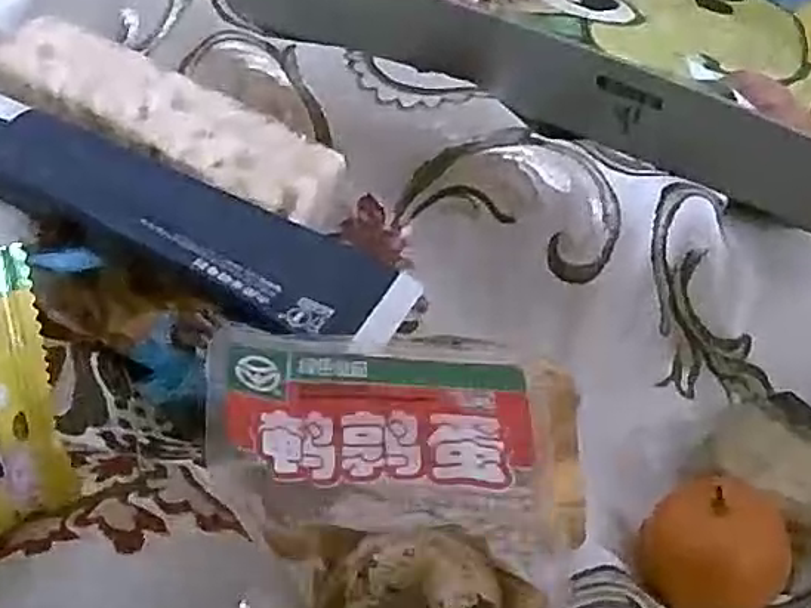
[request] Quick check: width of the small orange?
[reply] 3.6 centimeters
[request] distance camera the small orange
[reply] 24.8 centimeters
